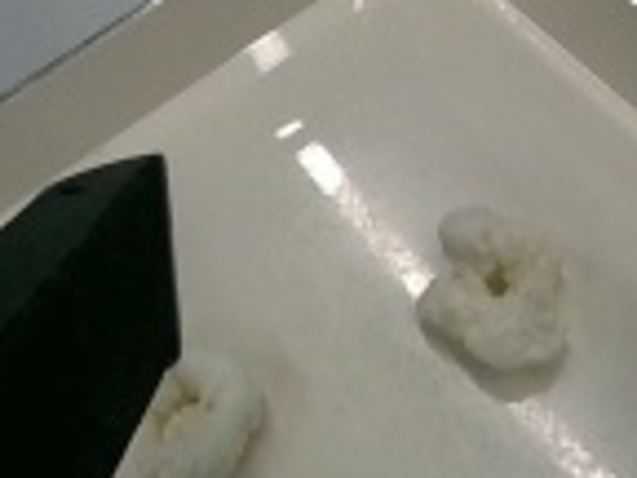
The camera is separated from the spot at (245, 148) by 183 millimeters.
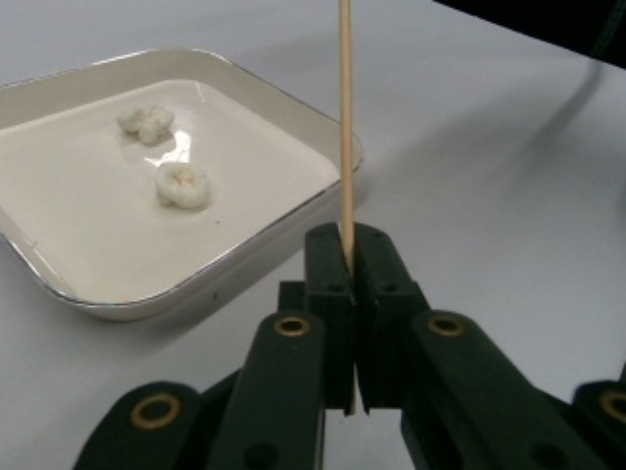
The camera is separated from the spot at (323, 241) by 93 millimeters.
